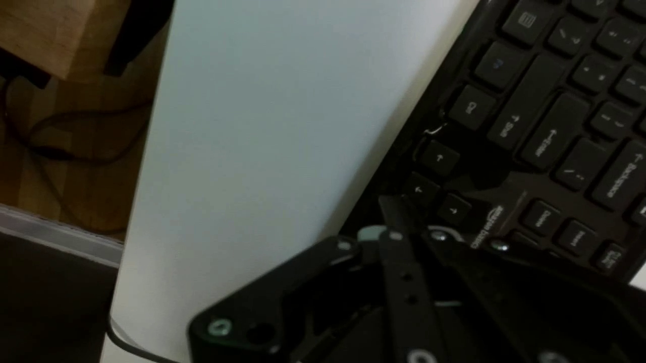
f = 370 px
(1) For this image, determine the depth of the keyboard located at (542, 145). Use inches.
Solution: Approximately 7.1in.
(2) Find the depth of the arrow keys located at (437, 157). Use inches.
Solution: Approximately 7.5in.
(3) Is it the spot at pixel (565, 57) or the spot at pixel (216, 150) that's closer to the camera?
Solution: The spot at pixel (565, 57).
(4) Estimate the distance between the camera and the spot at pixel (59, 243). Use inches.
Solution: Approximately 41.3in.
